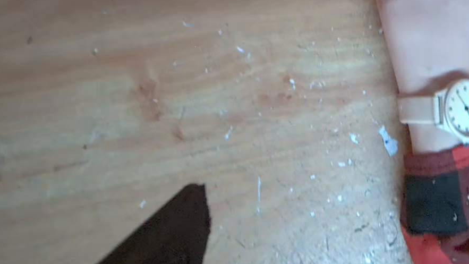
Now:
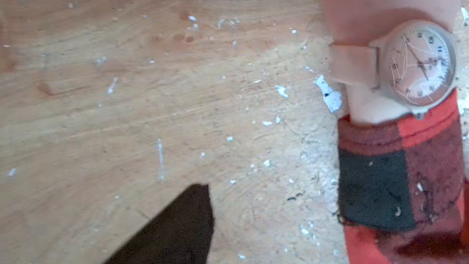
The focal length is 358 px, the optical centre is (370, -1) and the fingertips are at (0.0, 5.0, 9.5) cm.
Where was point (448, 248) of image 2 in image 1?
out of view
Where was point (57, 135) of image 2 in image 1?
[181, 173]
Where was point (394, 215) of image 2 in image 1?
[452, 220]
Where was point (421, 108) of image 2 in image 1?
[468, 138]
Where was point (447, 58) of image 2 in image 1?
out of view
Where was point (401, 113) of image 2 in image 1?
[454, 143]
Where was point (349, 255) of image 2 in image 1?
out of view
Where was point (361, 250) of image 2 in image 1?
[426, 254]
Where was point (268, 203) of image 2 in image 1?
[339, 233]
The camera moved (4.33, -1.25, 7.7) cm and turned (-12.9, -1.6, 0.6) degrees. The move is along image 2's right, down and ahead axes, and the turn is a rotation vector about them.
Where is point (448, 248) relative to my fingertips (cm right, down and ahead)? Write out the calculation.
In image 1: out of view, so can't triangulate
Depth: about 14.6 cm
Right of the camera: about 3.2 cm
Down from the camera: about 9.5 cm
Offset = (right, down, depth) - fingertips = (3.2, 9.5, 14.6) - (0.0, 5.0, 9.5) = (3.2, 4.5, 5.1) cm
Between the fingers? no
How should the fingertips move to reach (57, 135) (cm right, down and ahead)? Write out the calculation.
In image 1: (181, 173)
Lens distortion: small
With the camera's turn undone = (181, 173) rotated by (12.9, 1.6, -0.6) degrees = (209, 82)
Shift in x = 209 - 57 = 152 px
Pixels from centre = 209 - 370 = -161 px
Depth = (focal length * move right - pixels from centre * move ahead) / shift = (358 * 4.33 - (-161) * 7.7) / 152 = (1550.14 - (-1239.7)) / 152 = 2789.84 / 152 = 18.4 cm
Right of the camera: about -16.2 cm
Down from the camera: about 6.6 cm
Offset = (right, down, depth) - fingertips = (-16.2, 6.6, 18.4) - (0.0, 5.0, 9.5) = (-16.2, 1.6, 8.9) cm
Between the fingers? no
